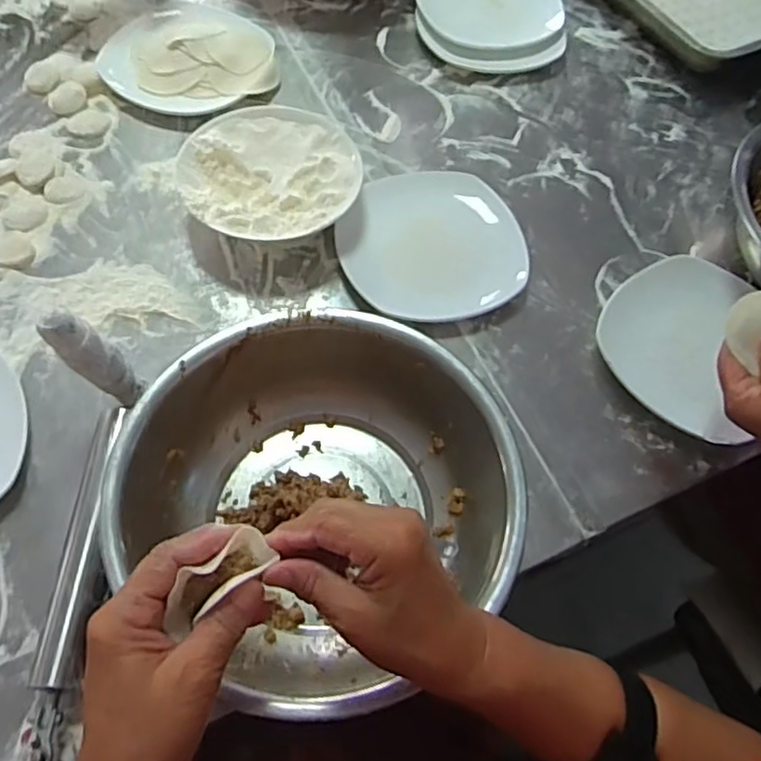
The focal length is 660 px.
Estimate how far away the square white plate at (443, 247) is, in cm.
65.2
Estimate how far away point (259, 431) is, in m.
0.447
